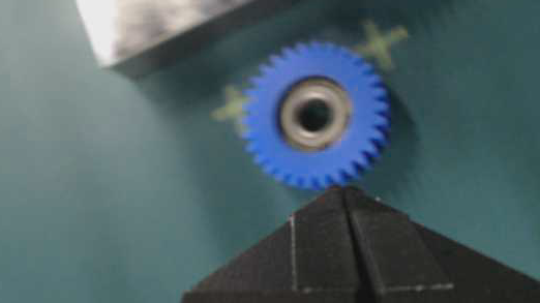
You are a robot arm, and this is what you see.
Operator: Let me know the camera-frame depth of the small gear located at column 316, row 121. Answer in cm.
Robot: 29.0 cm from the camera.
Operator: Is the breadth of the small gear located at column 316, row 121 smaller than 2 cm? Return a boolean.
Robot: False
